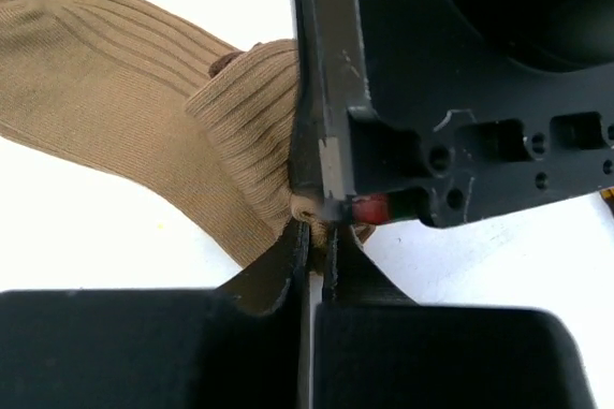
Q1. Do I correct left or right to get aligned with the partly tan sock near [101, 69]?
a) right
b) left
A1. b

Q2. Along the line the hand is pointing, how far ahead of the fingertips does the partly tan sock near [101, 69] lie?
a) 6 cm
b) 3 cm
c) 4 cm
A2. a

